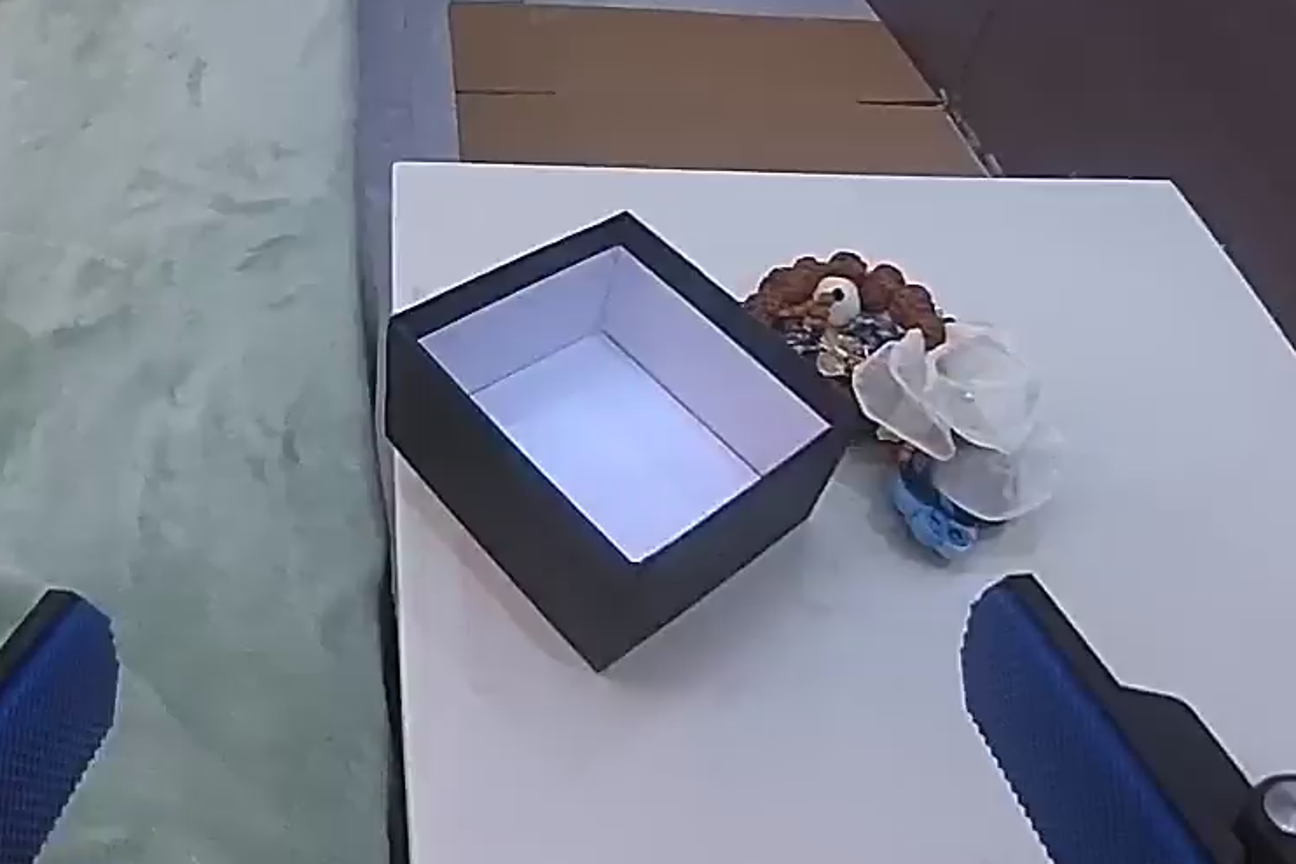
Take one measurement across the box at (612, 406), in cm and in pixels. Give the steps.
Physical size ≈ 12.2 cm
Endpoints: (470, 532), (733, 299)
Size in pixels = √((733 − 470)² + (532 − 299)²) = 351 px
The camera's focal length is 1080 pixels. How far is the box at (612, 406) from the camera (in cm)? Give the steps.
Distance = focal length × physical size ÷ size in pixels = 1080 × 12.2 ÷ 351 = 37.5 cm
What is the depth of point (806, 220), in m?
0.506
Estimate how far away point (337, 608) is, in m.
0.332
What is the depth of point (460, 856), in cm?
27.1
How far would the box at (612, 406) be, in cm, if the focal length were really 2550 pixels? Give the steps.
Distance = focal length × physical size ÷ size in pixels = 2550 × 12.2 ÷ 351 = 88.6 cm
